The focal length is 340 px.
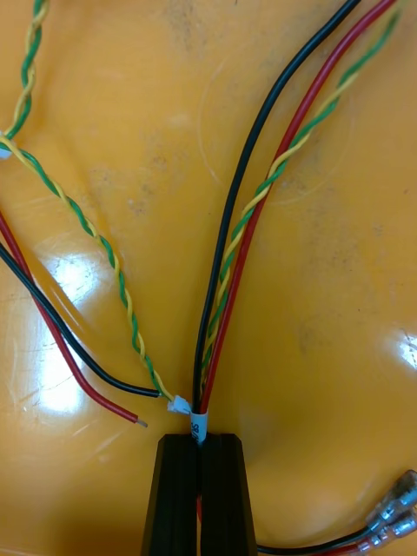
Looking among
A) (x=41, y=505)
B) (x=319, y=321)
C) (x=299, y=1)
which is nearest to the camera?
(x=299, y=1)

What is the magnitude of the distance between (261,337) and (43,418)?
0.213ft

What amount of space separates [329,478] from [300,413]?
0.027 metres

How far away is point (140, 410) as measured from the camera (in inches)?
3.67

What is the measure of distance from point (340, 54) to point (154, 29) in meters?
0.035

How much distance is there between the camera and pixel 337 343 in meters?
0.085

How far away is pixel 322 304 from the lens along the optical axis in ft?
0.266

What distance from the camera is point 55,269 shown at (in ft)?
0.262

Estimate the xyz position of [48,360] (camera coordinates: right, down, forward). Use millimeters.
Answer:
(-40, 22, 89)

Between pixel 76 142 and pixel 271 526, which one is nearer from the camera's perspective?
pixel 76 142

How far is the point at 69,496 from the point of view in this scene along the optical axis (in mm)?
106

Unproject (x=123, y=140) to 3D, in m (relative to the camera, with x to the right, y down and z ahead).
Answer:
(-0.016, -0.028, 0.070)

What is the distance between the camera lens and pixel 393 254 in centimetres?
7.7

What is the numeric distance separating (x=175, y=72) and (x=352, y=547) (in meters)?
0.145

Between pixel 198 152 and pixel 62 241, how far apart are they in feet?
0.119

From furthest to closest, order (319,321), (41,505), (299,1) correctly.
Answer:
(41,505) > (319,321) > (299,1)

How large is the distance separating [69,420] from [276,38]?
0.341 feet

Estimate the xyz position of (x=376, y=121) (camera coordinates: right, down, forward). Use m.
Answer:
(0.035, -0.031, 0.067)

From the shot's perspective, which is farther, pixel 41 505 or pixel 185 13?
pixel 41 505

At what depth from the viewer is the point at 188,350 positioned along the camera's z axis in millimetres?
86

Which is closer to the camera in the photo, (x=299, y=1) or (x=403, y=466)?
(x=299, y=1)

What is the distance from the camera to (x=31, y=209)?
0.075 meters

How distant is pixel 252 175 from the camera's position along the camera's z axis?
0.235 feet
